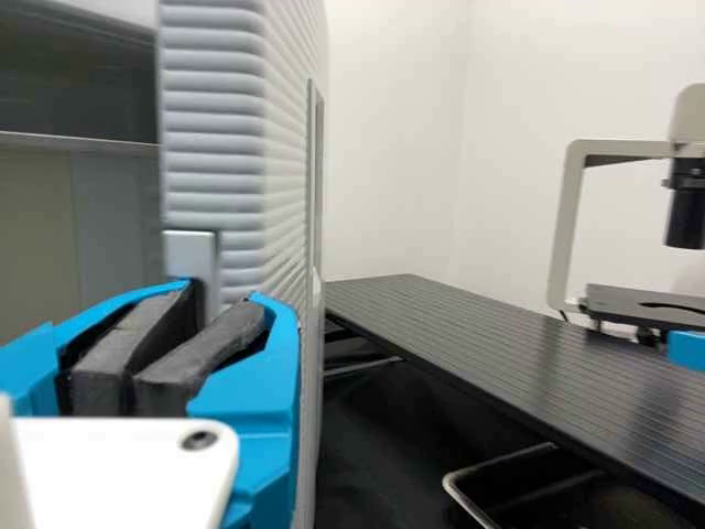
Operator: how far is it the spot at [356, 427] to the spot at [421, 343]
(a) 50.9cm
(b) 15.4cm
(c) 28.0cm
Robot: b
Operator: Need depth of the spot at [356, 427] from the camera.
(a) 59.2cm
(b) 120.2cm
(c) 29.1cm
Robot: a
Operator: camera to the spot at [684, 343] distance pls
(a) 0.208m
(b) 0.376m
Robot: b
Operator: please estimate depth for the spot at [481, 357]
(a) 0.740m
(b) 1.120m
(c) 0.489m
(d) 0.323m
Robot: c
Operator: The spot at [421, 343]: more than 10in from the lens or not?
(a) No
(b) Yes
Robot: b
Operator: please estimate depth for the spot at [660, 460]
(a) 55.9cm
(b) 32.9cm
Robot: b
